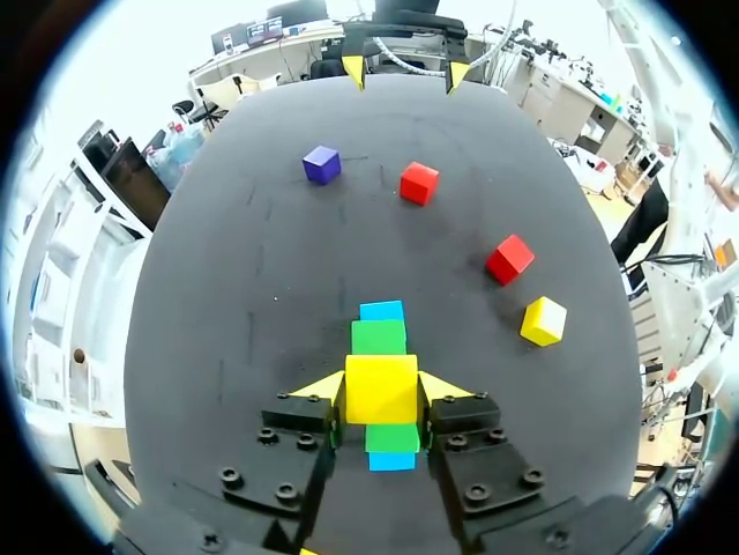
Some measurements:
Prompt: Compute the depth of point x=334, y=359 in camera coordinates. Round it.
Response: ~19 cm

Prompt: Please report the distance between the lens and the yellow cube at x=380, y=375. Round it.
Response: ~10 cm

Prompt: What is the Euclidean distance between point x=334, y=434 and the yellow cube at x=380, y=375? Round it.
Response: ~3 cm

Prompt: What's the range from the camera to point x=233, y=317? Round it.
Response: ~20 cm

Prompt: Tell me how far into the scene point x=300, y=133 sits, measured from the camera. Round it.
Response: ~31 cm

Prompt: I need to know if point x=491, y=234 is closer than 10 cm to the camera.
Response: No

